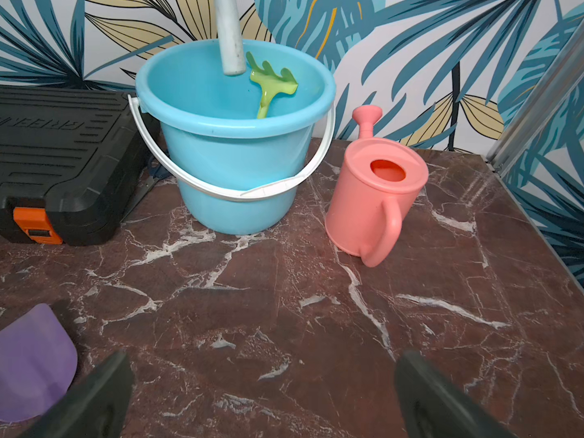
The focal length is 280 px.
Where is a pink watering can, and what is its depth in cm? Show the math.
Location: (366, 204)
Edge pixels: (339, 177), (415, 198)
Apparent size = sqrt((415 - 339)^2 + (198 - 177)^2) = 79 px
Real size: about 8.6 cm
Distance = focal length * real size / apparent size = 280 * 8.6 / 79 = 30.5 cm
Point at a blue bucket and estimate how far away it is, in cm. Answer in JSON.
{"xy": [230, 170], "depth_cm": 28.7}
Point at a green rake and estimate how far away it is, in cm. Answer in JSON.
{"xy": [272, 83], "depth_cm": 38.0}
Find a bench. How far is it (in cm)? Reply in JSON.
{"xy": [302, 306], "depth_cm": 32.5}
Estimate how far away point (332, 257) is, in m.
0.374
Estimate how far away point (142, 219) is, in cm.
39.7
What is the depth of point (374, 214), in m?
0.322
